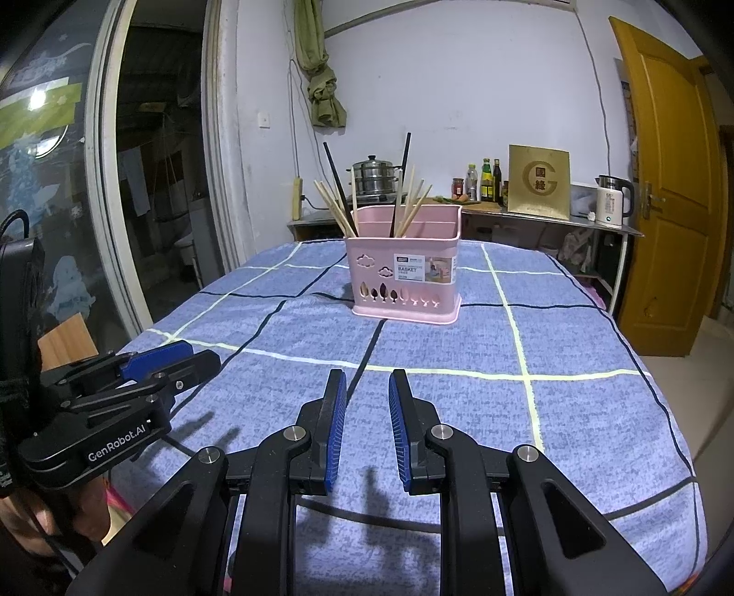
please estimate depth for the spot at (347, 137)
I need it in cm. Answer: 161 centimeters.
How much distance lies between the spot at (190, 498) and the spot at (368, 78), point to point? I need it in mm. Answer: 2017 millimeters.
